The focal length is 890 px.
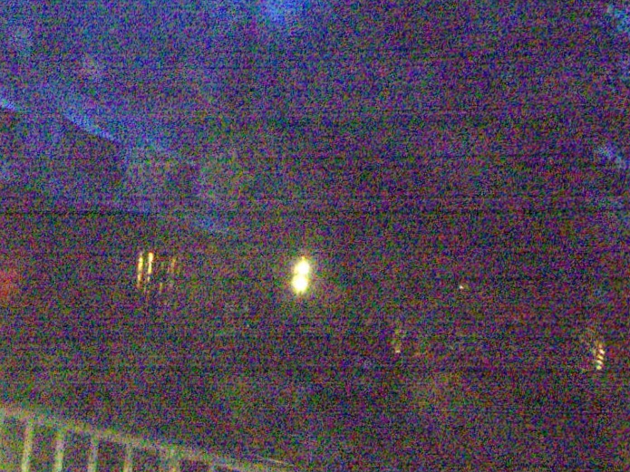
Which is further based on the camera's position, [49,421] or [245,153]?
[245,153]

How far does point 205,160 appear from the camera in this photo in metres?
23.9

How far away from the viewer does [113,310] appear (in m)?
15.9

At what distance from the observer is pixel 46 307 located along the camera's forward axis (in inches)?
478

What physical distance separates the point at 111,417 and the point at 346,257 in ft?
30.4

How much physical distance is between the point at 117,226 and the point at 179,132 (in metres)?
5.44

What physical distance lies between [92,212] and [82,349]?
3.55 meters

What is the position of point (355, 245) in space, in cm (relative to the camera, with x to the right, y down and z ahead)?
(100, 27, 2623)

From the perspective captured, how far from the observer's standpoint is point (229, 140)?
24.0 metres

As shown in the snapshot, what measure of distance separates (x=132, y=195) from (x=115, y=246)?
97 centimetres

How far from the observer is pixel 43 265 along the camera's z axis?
12845mm

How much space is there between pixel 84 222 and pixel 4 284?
12.0ft

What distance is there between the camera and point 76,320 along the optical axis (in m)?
14.0

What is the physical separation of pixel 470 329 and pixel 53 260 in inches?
236

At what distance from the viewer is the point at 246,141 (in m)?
23.3

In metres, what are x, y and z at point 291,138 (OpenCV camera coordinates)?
(-0.71, -2.37, 23.34)

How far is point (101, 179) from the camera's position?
15966 mm

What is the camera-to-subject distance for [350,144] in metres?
26.6

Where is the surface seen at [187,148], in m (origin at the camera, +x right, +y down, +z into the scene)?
(-3.08, -2.01, 21.38)
